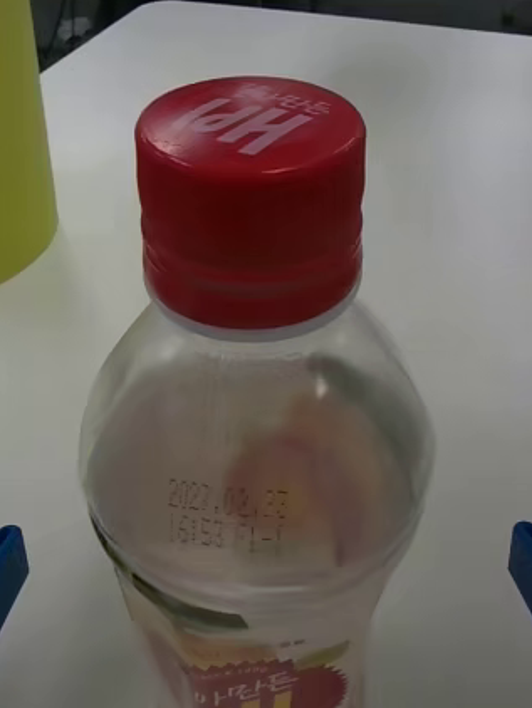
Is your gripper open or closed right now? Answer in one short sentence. My gripper is open.
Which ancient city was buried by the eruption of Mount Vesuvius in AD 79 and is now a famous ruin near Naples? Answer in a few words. The Roman city of Pompeii
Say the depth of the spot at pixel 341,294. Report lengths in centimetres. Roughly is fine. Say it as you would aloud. nine centimetres
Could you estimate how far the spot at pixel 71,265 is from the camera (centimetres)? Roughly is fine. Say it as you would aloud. forty-two centimetres
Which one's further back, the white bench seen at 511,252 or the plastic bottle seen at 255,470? the white bench
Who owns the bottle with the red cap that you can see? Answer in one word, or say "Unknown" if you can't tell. Unknown
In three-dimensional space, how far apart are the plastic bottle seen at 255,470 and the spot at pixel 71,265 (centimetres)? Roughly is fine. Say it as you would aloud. thirty-five centimetres
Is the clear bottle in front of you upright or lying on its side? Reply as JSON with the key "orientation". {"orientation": "upright"}
